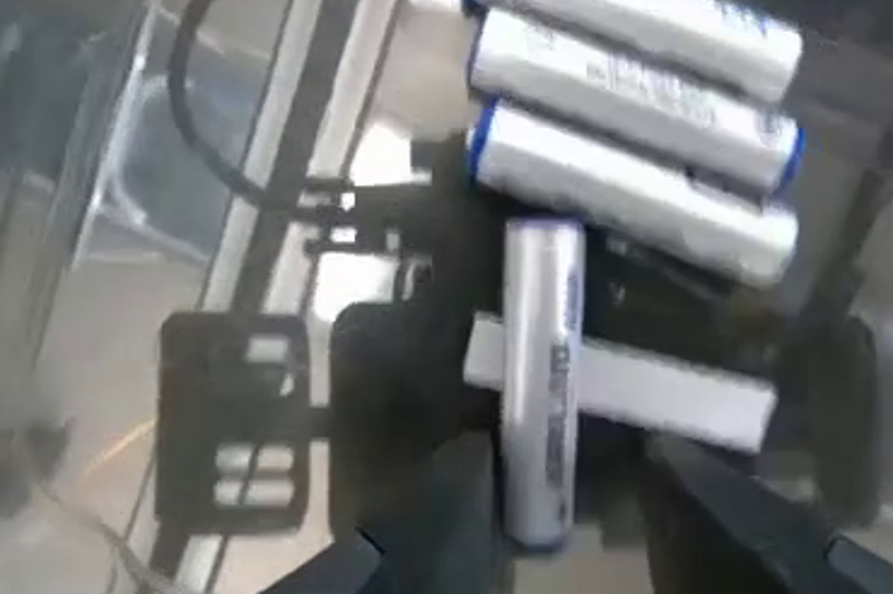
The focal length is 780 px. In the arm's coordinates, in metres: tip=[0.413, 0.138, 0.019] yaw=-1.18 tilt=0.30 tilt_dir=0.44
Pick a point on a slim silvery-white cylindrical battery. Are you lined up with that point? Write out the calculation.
Slim silvery-white cylindrical battery: pixel (541, 380)
Spot straight below the gripper: (569, 475)
Gap right in the image ≈ -0.004 m
Gap up in the image ≈ 0.014 m
Image right, in the arm's axes = (cos(yaw), sin(yaw)) = (cos(-1.18), sin(-1.18)) = (0.381, -0.925)
Image up, in the arm's axes = (-sin(yaw), cos(yaw)) = (0.925, 0.381)
Move = gap right * image right + gap up * image up = -0.004 * (0.381, -0.925) + 0.014 * (0.925, 0.381) = (0.011, 0.009) m
Target = tip + move = (0.413, 0.138) + (0.011, 0.009) = (0.424, 0.147) m
Length of the move = sqrt(0.011^2 + 0.009^2) = 0.014 m
Lined up (within 0.02 m)? 0.014 < 0.02, so yes
